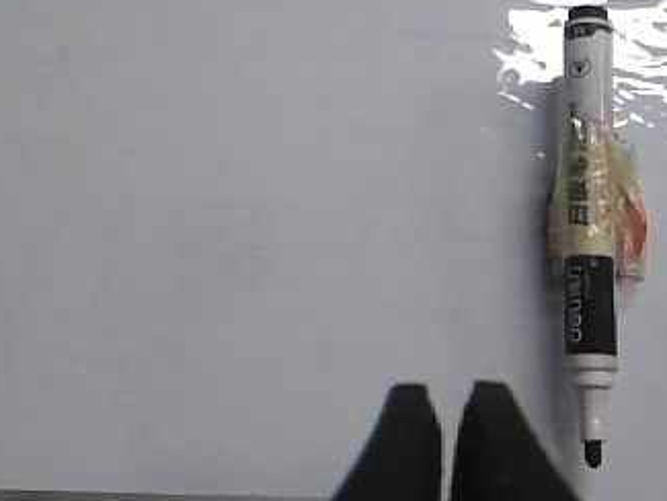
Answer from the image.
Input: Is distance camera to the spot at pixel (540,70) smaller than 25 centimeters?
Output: no
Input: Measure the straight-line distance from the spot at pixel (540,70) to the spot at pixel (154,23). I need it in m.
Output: 0.129 meters
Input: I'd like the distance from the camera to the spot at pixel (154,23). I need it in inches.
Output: 13.4 inches
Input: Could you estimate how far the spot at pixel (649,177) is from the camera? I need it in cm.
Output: 31.3 centimeters
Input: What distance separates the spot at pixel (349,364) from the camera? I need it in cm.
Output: 30.3 centimeters
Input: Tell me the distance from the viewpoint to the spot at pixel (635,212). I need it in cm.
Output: 29.6 centimeters
